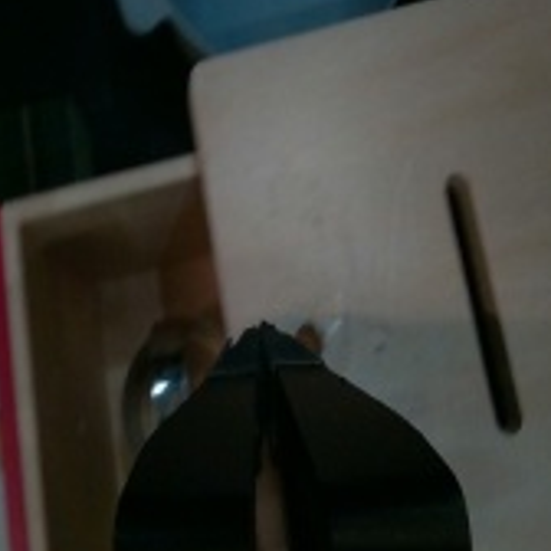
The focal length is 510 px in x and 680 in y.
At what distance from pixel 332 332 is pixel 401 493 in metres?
0.066

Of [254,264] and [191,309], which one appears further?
[191,309]

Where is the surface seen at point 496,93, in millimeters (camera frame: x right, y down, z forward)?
(64, -39, 155)

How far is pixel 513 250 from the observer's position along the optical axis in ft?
0.480

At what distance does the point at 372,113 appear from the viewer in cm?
15.2

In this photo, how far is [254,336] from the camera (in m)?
0.133

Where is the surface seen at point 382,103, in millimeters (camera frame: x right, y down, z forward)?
(30, -37, 153)

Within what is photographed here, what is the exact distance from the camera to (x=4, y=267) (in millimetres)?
149

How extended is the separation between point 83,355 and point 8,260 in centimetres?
5.4

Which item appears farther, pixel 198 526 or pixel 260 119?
pixel 260 119

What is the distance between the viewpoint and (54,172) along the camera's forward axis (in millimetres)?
216

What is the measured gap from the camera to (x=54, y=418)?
0.157 meters

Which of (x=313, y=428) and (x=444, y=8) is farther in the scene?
(x=444, y=8)

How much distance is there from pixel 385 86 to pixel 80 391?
0.132 metres

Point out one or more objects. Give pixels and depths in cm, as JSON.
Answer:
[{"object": "box", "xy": [83, 405], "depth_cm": 18.7}]

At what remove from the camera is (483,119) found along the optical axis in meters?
0.153

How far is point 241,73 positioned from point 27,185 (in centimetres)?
11.7

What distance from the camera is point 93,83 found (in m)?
0.268
